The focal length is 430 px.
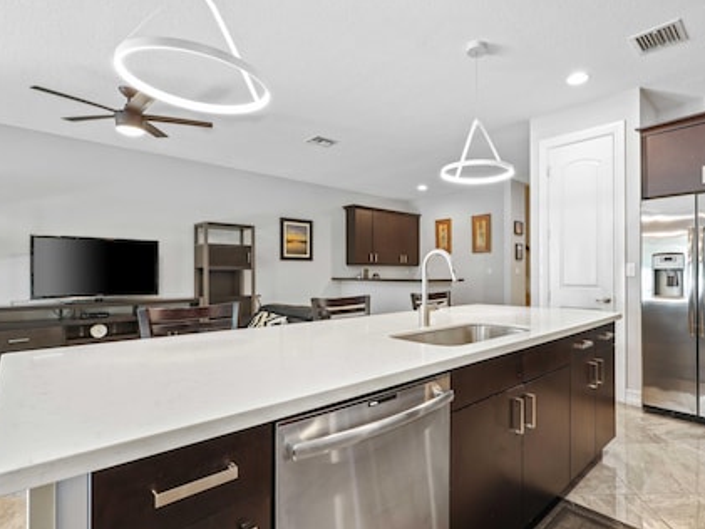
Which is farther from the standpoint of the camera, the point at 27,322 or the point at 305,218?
the point at 305,218

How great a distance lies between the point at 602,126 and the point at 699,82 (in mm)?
736

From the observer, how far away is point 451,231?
7740mm

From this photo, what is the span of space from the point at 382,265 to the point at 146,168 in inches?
156

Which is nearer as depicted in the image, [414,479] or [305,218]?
[414,479]

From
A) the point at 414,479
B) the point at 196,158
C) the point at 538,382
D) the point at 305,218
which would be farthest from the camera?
the point at 305,218

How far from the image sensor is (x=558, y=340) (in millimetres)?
1833

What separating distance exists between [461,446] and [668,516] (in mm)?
1332

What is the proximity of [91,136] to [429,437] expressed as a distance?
5337 millimetres

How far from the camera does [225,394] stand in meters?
0.99

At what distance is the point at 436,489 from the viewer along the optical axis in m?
1.25

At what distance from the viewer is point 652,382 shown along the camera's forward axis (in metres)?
3.03

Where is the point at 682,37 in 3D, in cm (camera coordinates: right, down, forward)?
(211, -145, 248)

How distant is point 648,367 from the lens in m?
3.05

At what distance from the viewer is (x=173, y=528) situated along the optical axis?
0.80 m

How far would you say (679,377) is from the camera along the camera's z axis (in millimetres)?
2874

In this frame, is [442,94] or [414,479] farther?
[442,94]

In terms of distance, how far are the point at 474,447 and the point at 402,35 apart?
2.45 meters

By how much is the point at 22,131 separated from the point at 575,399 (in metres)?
5.77

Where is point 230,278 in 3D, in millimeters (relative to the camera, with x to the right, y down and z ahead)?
(-1668, 213, 6333)

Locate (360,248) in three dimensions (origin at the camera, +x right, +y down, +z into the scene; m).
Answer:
(0.21, -0.27, 7.53)

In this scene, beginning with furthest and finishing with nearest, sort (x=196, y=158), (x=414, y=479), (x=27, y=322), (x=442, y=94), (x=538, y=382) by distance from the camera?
(x=196, y=158) → (x=27, y=322) → (x=442, y=94) → (x=538, y=382) → (x=414, y=479)

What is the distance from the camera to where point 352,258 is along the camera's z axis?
7.51 metres
